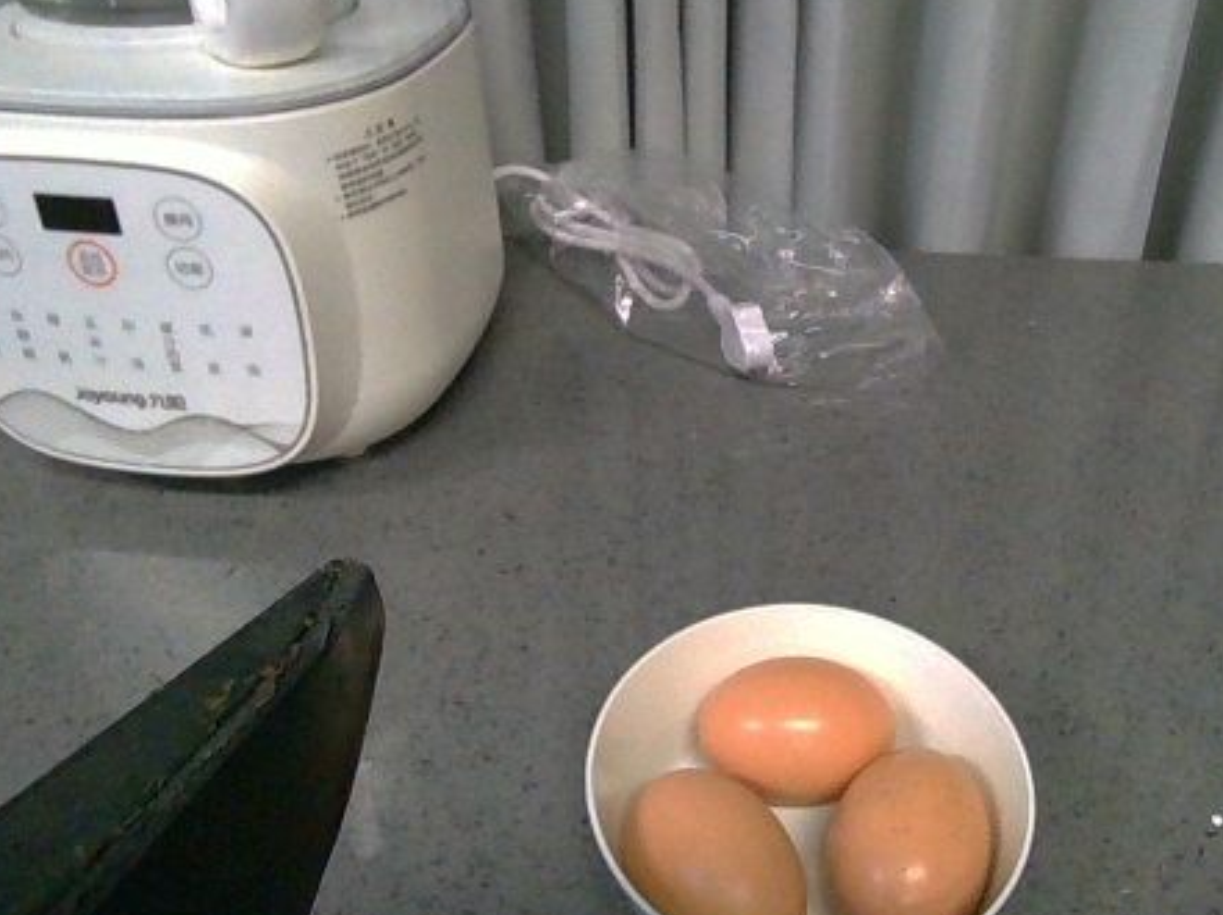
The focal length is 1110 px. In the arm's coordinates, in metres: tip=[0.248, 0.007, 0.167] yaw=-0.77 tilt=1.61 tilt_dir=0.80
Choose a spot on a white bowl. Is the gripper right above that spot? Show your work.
White bowl: pixel (949, 711)
Where the gripper would land: below the image
Error right in the image: about 0.055 m
Error up in the image: about 0.155 m
Image right, in the arm's axes = (cos(yaw), sin(yaw)) = (cos(-0.77), sin(-0.77)) = (0.718, -0.696)
Image up, in the arm's axes = (-sin(yaw), cos(yaw)) = (0.696, 0.718)
Move = error right * image right + error up * image up = 0.055 * (0.718, -0.696) + 0.155 * (0.696, 0.718) = (0.147, 0.073) m
Goal = tip + move = (0.248, 0.007) + (0.147, 0.073) = (0.395, 0.080) m
Distance to move = sqrt(0.147^2 + 0.073^2) = 0.164 m
Lined up (within 0.02 m)? 0.164 >= 0.02, so no
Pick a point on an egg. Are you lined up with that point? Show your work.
Egg: pixel (788, 725)
Where the gripper would land: below the image
Error right in the image: about 0.009 m
Error up in the image: about 0.146 m
Image right, in the arm's axes = (cos(yaw), sin(yaw)) = (cos(-0.77), sin(-0.77)) = (0.718, -0.696)
Image up, in the arm's axes = (-sin(yaw), cos(yaw)) = (0.696, 0.718)
Move = error right * image right + error up * image up = 0.009 * (0.718, -0.696) + 0.146 * (0.696, 0.718) = (0.108, 0.099) m
Goal = tip + move = (0.248, 0.007) + (0.108, 0.099) = (0.356, 0.106) m
Distance to move = sqrt(0.108^2 + 0.099^2) = 0.147 m
Lined up (within 0.02 m)? 0.147 >= 0.02, so no
